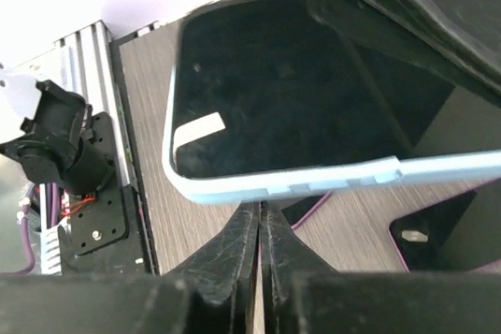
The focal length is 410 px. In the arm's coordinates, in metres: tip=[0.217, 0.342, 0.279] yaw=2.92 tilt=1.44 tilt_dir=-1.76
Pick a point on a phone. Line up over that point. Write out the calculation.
Phone: at (320, 106)
Spot straight below the gripper: (257, 209)
Offset right in the picture ≈ 0.029 m
Offset up in the picture ≈ 0.016 m
Picture right, in the arm's axes = (cos(yaw), sin(yaw)) = (cos(2.92), sin(2.92)) = (-0.976, 0.220)
Picture up, in the arm's axes = (-sin(yaw), cos(yaw)) = (-0.220, -0.976)
Move = offset right × picture right + offset up × picture up = 0.029 × (-0.976, 0.220) + 0.016 × (-0.220, -0.976) = (-0.032, -0.009) m
Goal = tip + move = (0.217, 0.342) + (-0.032, -0.009) = (0.185, 0.333) m
Length of the move = √((-0.032)² + (-0.009)²) = 0.033 m
Lined up before moving (within 0.02 m)? 0.033 ≥ 0.02, so no
